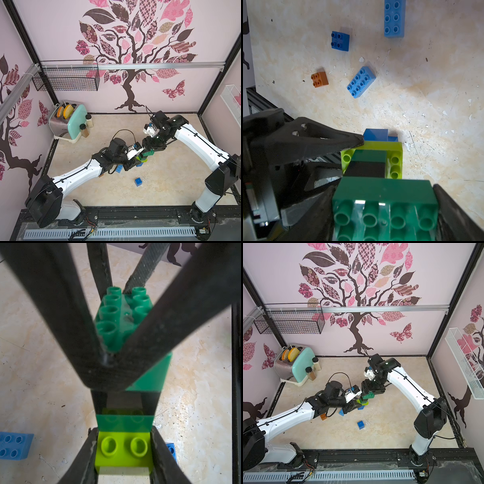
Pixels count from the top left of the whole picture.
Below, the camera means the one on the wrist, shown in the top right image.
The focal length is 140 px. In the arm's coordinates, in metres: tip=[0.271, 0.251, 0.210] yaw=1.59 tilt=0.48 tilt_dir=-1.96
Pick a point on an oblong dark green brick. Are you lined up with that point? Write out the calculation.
Oblong dark green brick: at (385, 208)
Spot straight below the gripper: (383, 193)
Offset right in the image ≈ 0.006 m
Offset up in the image ≈ 0.002 m
Image right, in the arm's axes = (cos(yaw), sin(yaw)) = (cos(1.59), sin(1.59)) = (-0.019, 1.000)
Image up, in the arm's axes = (-sin(yaw), cos(yaw)) = (-1.000, -0.019)
Move = offset right × image right + offset up × image up = 0.006 × (-0.019, 1.000) + 0.002 × (-1.000, -0.019) = (-0.002, 0.006) m
New position = tip + move = (0.271, 0.251) + (-0.002, 0.006) = (0.269, 0.257) m
Distance to move = √((-0.002)² + 0.006²) = 0.006 m
Lined up (within 0.02 m)? 0.006 < 0.02, so yes
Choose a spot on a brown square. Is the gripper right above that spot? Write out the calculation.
Brown square: at (319, 79)
Spot straight below the gripper: (383, 193)
Offset right in the image ≈ -0.264 m
Offset up in the image ≈ 0.064 m
Image right, in the arm's axes = (cos(yaw), sin(yaw)) = (cos(1.59), sin(1.59)) = (-0.019, 1.000)
Image up, in the arm's axes = (-sin(yaw), cos(yaw)) = (-1.000, -0.019)
Move = offset right × image right + offset up × image up = -0.264 × (-0.019, 1.000) + 0.064 × (-1.000, -0.019) = (-0.059, -0.265) m
New position = tip + move = (0.271, 0.251) + (-0.059, -0.265) = (0.212, -0.014) m
Distance to move = √((-0.059)² + (-0.265)²) = 0.271 m
Lined up (within 0.02 m)? 0.271 ≥ 0.02, so no
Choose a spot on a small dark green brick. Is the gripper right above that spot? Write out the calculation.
Small dark green brick: at (370, 155)
Spot straight below the gripper: (383, 193)
Offset right in the image ≈ -0.028 m
Offset up in the image ≈ 0.006 m
Image right, in the arm's axes = (cos(yaw), sin(yaw)) = (cos(1.59), sin(1.59)) = (-0.019, 1.000)
Image up, in the arm's axes = (-sin(yaw), cos(yaw)) = (-1.000, -0.019)
Move = offset right × image right + offset up × image up = -0.028 × (-0.019, 1.000) + 0.006 × (-1.000, -0.019) = (-0.005, -0.028) m
New position = tip + move = (0.271, 0.251) + (-0.005, -0.028) = (0.266, 0.223) m
Distance to move = √((-0.005)² + (-0.028)²) = 0.028 m
Lined up (within 0.02 m)? 0.028 ≥ 0.02, so no
